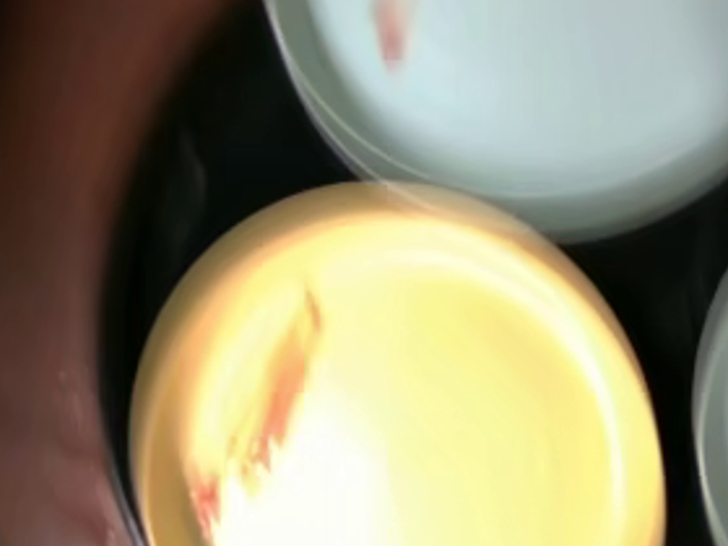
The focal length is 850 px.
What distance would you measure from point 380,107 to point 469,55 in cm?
3.6

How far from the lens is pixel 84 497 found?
1.144 ft

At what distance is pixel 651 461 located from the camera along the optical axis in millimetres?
264

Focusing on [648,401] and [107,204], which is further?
[107,204]

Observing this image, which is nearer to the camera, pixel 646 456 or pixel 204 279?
pixel 646 456

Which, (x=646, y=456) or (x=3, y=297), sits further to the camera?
(x=3, y=297)

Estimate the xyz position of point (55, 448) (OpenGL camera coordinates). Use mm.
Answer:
(-128, -73, -353)

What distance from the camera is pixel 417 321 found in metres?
0.304

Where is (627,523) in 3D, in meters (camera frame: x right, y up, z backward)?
(0.086, -0.081, -0.271)

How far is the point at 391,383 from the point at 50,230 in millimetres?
161

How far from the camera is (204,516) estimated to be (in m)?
0.323

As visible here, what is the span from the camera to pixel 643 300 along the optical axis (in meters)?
0.281

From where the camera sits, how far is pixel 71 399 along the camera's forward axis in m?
0.351

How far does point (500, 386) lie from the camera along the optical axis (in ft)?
0.969

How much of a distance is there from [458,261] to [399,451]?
0.073 metres

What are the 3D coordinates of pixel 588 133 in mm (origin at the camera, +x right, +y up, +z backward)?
(75, 46, -281)

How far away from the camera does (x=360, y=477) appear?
308 mm

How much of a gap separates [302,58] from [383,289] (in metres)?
0.087

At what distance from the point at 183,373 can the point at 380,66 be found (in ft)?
0.441

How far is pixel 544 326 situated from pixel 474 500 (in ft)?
0.218

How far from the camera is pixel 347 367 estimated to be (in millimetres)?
311
